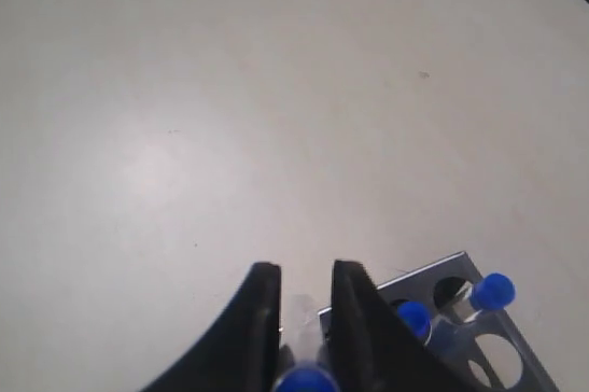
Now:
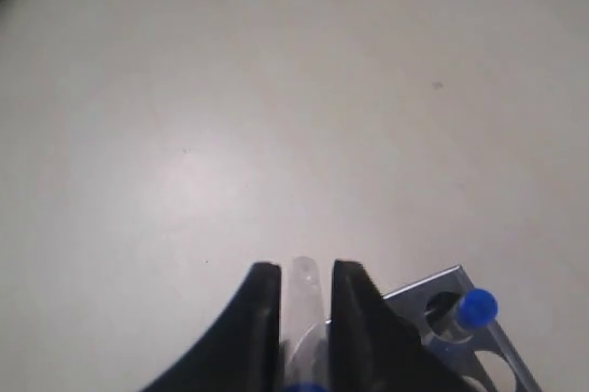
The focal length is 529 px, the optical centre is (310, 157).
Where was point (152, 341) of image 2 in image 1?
[140, 327]
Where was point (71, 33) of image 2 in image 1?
[45, 7]
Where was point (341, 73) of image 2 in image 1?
[329, 60]
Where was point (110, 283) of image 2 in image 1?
[94, 267]
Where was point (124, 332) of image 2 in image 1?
[110, 317]
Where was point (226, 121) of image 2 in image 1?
[212, 104]
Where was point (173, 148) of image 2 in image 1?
[158, 129]
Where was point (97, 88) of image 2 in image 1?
[74, 65]
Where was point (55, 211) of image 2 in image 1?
[32, 192]
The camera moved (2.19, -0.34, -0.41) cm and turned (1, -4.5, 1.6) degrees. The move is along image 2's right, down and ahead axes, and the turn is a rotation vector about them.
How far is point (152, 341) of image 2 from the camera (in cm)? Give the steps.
Match in image 1: (140, 327)
Lens distortion: small
Without the rotation = (140, 327) rotated by (-1, 4.5, -1.6) degrees = (189, 338)
Parallax in x = 189 - 152 = 37 px
Pixels from centre = 189 - 310 = -121 px
Depth = (focal length * move right - pixels from centre * move ahead) / parallax = (529 * 2.19 - (-121) * (-0.41)) / 37 = (1158.51 - 49.61) / 37 = 1108.9 / 37 = 30.0 cm
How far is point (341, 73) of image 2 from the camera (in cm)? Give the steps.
Match in image 1: (329, 60)
Lens distortion: small
Without the rotation = (329, 60) rotated by (-1, 4.5, -1.6) degrees = (368, 68)
Parallax in x = 368 - 341 = 27 px
Pixels from centre = 368 - 310 = 58 px
Depth = (focal length * move right - pixels from centre * move ahead) / parallax = (529 * 2.19 - 58 * (-0.41)) / 27 = (1158.51 - (-23.78)) / 27 = 1182.29 / 27 = 43.8 cm
